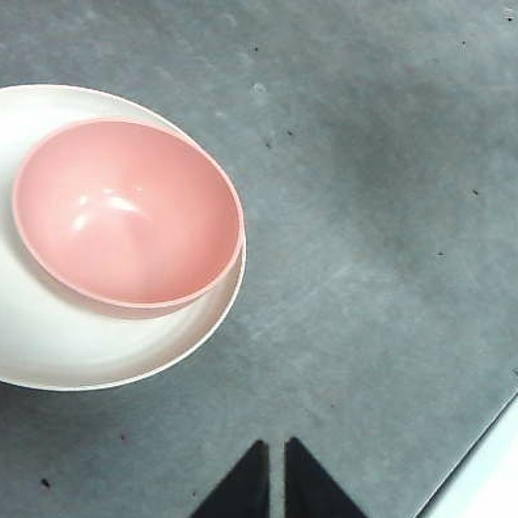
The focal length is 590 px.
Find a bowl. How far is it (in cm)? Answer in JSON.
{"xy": [127, 212], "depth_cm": 36.0}
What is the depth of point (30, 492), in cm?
29.6
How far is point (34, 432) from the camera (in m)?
0.309
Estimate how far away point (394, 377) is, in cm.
39.6
